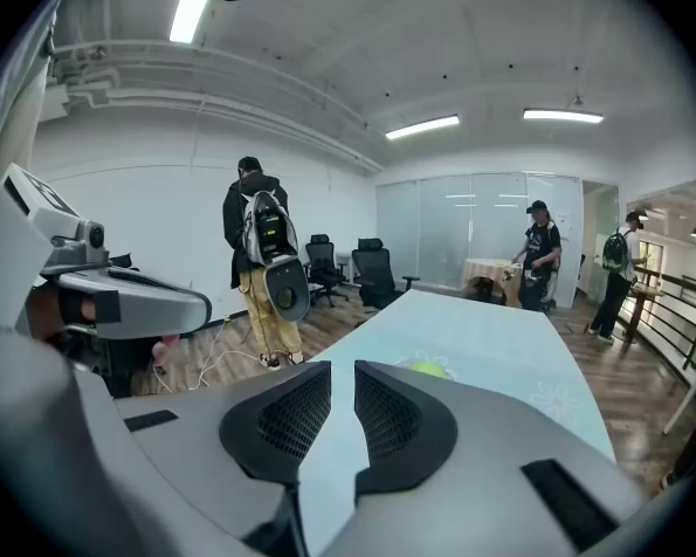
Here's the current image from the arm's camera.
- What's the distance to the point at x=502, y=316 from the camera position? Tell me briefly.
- Roughly 0.67 m from the viewpoint.
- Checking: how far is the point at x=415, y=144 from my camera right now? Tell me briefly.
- 3.14 m, roughly.
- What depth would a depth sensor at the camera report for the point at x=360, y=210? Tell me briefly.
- Close to 3.87 m.
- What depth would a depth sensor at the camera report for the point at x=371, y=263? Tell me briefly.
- Close to 2.15 m.
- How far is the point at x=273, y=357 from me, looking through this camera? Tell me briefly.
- Maybe 1.42 m.
